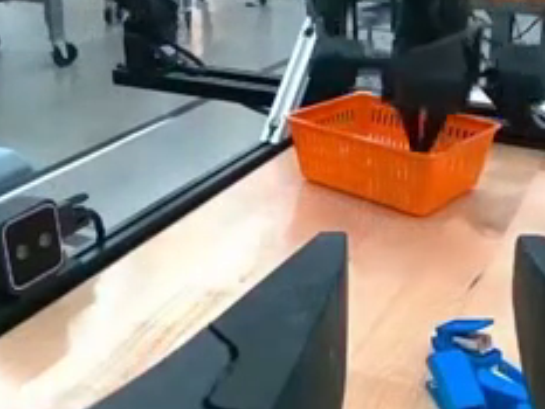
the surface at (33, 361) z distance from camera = 43 cm.
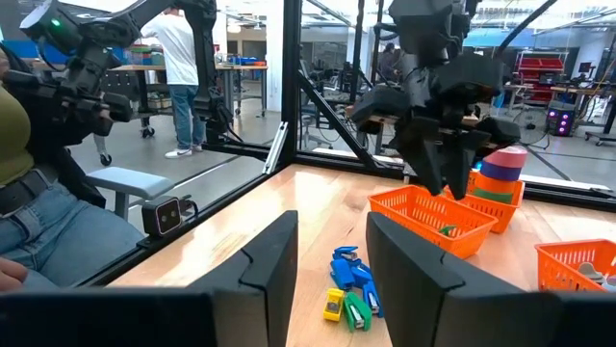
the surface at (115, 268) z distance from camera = 38 cm.
